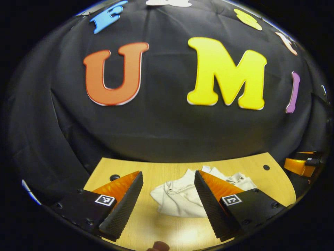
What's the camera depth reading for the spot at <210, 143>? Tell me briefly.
Maybe 43.1 centimetres.
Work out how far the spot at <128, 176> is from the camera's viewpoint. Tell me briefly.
Around 11.0 centimetres.
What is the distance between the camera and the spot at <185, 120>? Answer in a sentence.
The depth is 41.1 centimetres.
